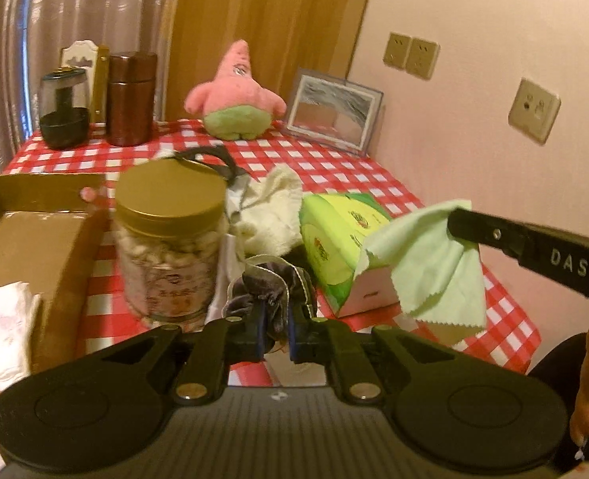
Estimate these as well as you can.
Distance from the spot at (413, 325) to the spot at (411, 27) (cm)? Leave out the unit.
65
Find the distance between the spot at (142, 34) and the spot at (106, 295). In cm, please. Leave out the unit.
141
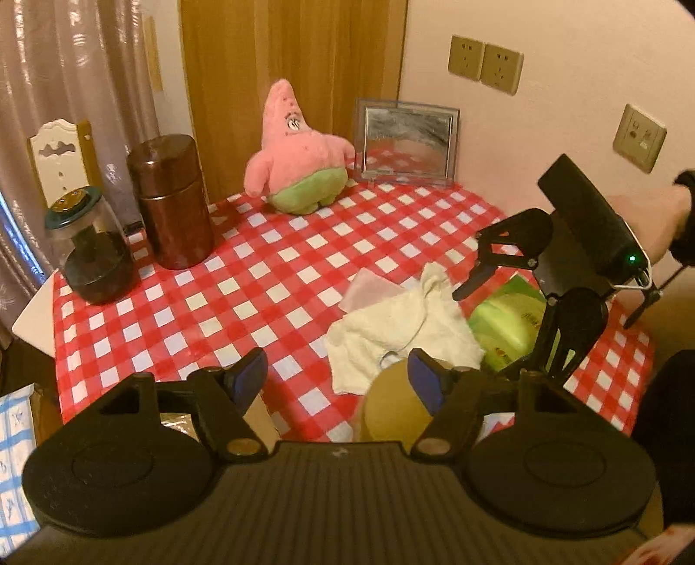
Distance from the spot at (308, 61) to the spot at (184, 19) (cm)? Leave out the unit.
26
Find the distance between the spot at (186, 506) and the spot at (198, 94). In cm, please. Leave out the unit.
58
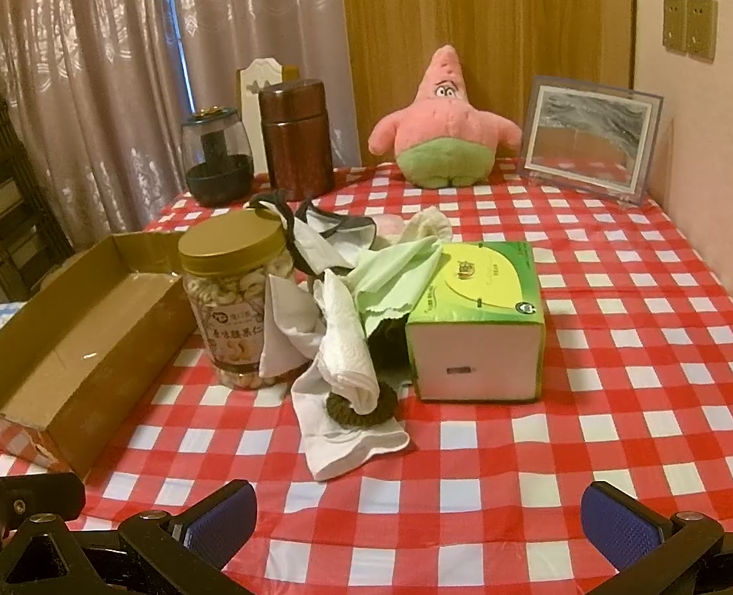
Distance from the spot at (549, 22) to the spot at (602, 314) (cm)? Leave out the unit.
57
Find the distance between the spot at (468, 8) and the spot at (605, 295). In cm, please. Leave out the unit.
57
